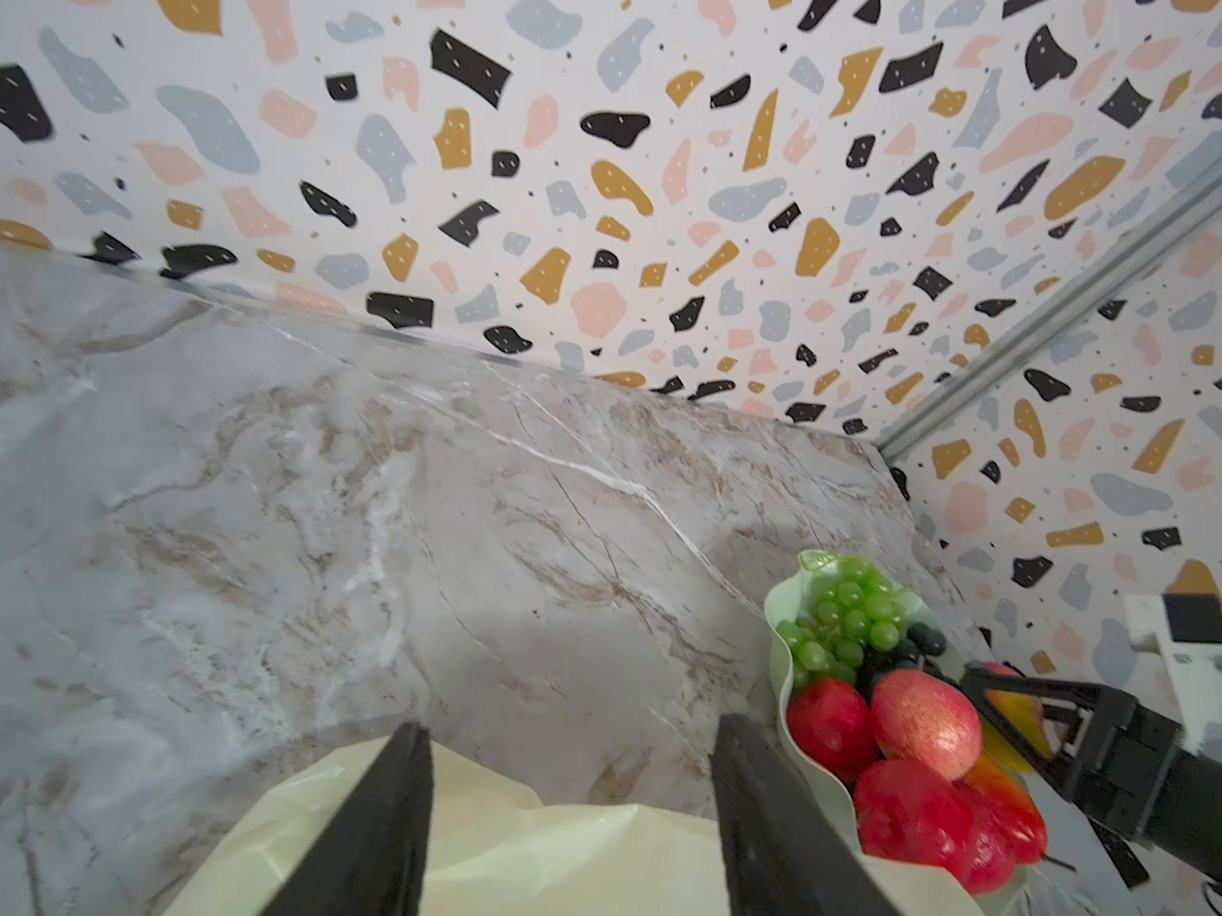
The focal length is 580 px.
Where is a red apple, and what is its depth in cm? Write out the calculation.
Pixel: (827, 715)
Endpoints: (808, 757), (864, 700)
Apparent size = sqrt((864 - 808)^2 + (757 - 700)^2) = 80 px
True size ≈ 5.2 cm
Depth = focal length * true size / apparent size = 580 * 5.2 / 80 = 37.7 cm
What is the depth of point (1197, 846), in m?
0.310
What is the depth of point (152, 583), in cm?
29.9
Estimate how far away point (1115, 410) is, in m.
0.611
